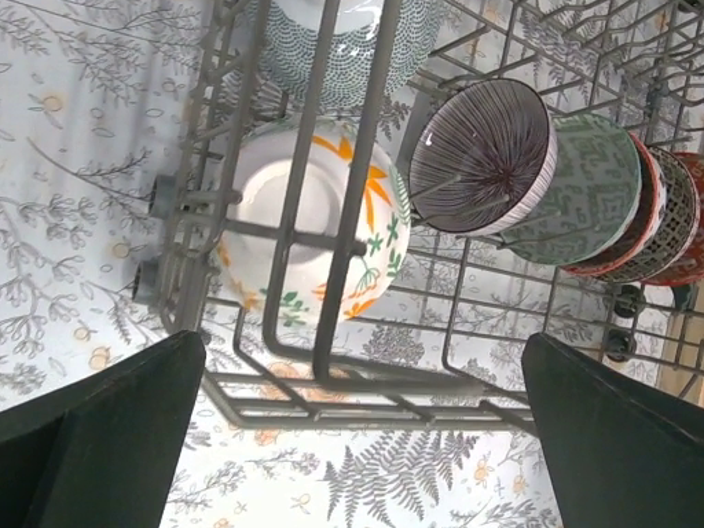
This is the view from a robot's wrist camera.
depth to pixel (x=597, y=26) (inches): 20
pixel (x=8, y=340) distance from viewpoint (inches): 12
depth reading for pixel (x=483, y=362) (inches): 19
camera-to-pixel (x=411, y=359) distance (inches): 17
